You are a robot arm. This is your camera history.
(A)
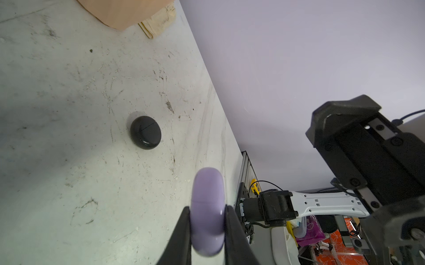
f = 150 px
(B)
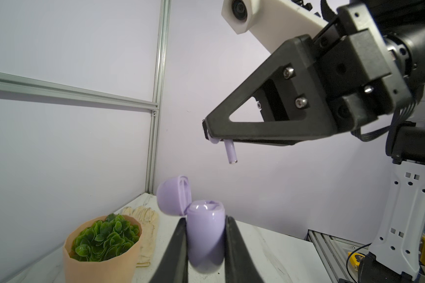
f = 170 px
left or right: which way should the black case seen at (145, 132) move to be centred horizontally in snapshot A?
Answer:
right
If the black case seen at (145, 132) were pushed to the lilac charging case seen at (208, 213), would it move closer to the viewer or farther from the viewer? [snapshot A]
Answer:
closer
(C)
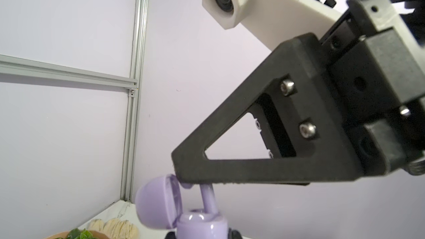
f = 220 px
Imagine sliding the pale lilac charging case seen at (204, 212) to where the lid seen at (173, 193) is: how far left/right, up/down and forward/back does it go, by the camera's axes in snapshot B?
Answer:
left by 0.017 m; up by 0.007 m; forward by 0.007 m
